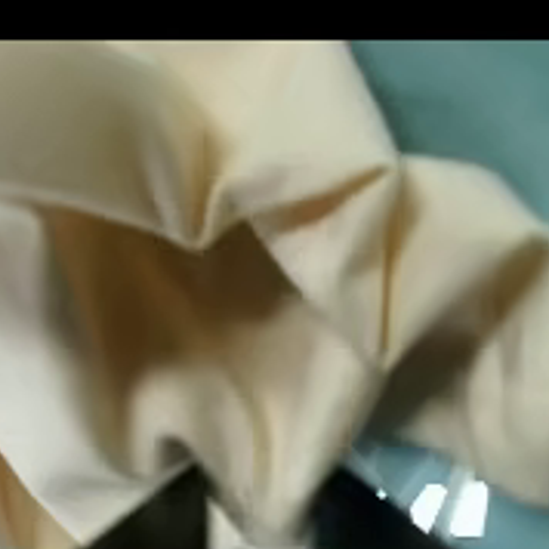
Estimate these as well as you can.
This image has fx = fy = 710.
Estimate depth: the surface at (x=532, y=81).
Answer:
0.111 metres
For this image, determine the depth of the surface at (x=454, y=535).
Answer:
0.155 metres
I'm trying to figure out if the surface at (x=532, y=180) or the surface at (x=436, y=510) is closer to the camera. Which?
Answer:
the surface at (x=532, y=180)
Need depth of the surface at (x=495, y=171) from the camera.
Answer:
0.120 metres
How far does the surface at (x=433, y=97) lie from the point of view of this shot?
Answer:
0.121 metres
